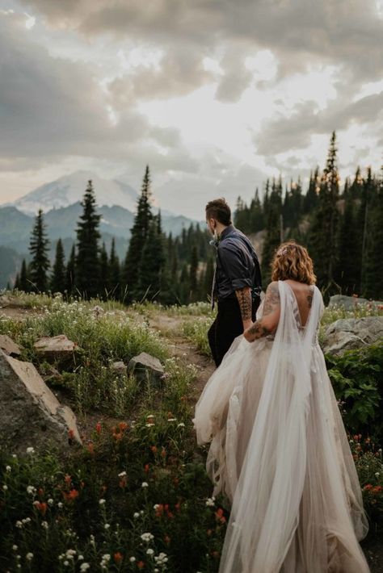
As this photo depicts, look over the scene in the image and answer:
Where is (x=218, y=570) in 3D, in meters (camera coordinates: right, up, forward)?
(0.25, -2.64, 3.66)

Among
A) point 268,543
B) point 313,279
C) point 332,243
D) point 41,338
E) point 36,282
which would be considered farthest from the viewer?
point 36,282

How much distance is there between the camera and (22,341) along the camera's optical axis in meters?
6.90

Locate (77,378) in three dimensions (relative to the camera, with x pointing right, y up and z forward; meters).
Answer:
(-1.80, -1.45, 6.20)

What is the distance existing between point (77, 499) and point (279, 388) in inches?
97.4

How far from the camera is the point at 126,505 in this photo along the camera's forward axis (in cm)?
424

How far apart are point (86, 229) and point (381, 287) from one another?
33.4 m

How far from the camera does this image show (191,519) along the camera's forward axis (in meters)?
4.06

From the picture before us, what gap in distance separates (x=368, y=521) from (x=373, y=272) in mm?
43202

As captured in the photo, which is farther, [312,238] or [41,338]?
[312,238]

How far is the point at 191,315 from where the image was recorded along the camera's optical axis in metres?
13.6

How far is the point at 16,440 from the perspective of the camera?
15.5ft

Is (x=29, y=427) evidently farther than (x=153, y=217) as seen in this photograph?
No

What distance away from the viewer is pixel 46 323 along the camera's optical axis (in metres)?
7.86

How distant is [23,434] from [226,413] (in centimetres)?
247

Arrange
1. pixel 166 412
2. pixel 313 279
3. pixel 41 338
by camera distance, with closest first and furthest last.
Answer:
pixel 313 279
pixel 166 412
pixel 41 338

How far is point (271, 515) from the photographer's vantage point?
12.5 ft

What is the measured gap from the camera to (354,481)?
460cm

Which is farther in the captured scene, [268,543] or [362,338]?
[362,338]

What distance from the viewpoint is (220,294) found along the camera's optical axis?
5.96m

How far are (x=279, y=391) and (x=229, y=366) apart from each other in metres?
0.76

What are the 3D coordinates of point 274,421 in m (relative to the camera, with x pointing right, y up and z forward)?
(0.90, -1.47, 4.28)

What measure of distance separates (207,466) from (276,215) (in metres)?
60.5
